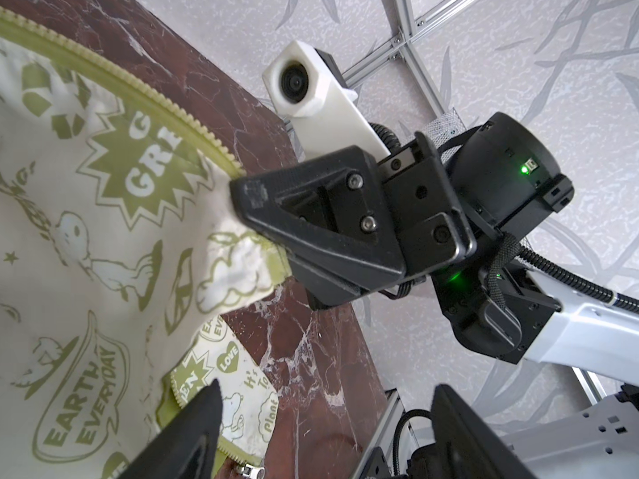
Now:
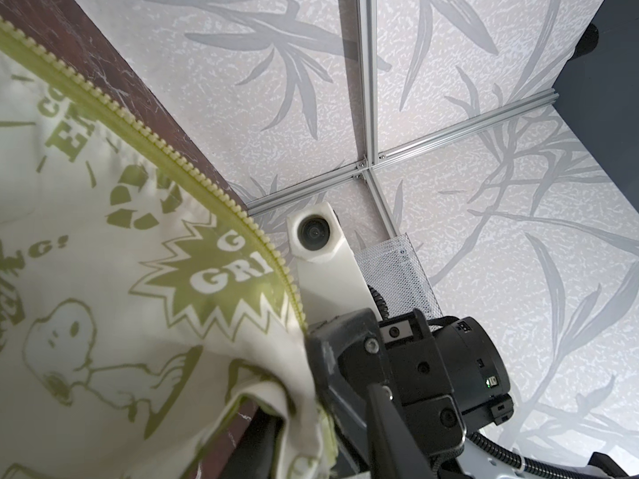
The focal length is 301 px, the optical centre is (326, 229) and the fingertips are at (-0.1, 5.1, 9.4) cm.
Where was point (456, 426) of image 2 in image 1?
[450, 240]
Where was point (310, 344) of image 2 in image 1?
[233, 186]
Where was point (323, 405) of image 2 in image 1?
[265, 235]
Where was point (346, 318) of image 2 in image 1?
[312, 159]
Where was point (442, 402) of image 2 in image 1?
[435, 221]
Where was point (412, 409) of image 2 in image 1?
[405, 234]
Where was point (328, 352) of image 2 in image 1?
[256, 189]
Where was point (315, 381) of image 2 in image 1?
[239, 217]
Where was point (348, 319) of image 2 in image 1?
[314, 159]
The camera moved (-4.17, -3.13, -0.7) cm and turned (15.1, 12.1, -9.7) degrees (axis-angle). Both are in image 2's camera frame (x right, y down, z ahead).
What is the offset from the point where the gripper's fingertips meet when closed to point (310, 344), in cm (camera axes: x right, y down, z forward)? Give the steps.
Match in image 1: (233, 186)
Lens distortion: small
Corrected for the turn = (233, 186) rotated by (-15.1, -12.1, 9.7) degrees = (161, 243)
Parallax in x = 161 − 310 = -149 px
Pixels from centre = 161 − 326 = -165 px
Depth = (focal length × move right − pixels from centre × move ahead) / parallax = (301 × (-4.17) − (-165) × (-0.7)) / (-149) = (-1255.17 − 115.5) / (-149) = -1370.67 / (-149) = 9.2 cm
Right of the camera ≈ -0.5 cm
Down from the camera ≈ 3.3 cm
From the fingertips = (right, down, depth) − fingertips = (-0.5, 3.3, 9.2) − (-0.1, 5.1, 9.4) = (-0.4, -1.8, -0.2) cm
If I closed now, would that point be between the fingertips? maybe
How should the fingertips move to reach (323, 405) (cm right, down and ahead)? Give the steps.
Match in image 1: (265, 235)
Lens distortion: small
Corrected for the turn = (265, 235) rotated by (-15.1, -12.1, 9.7) degrees = (184, 302)
Parallax in x = 184 − 323 = -139 px
Pixels from centre = 184 − 326 = -142 px
Depth = (focal length × move right − pixels from centre × move ahead) / parallax = (301 × (-4.17) − (-142) × (-0.7)) / (-139) = (-1255.17 − 99.4) / (-139) = -1354.57 / (-139) = 9.7 cm
Right of the camera ≈ -0.1 cm
Down from the camera ≈ 5.4 cm
From the fingertips = (right, down, depth) − fingertips = (-0.1, 5.4, 9.7) − (-0.1, 5.1, 9.4) = (0.0, 0.3, 0.3) cm
If I closed now, would that point be between the fingertips? yes
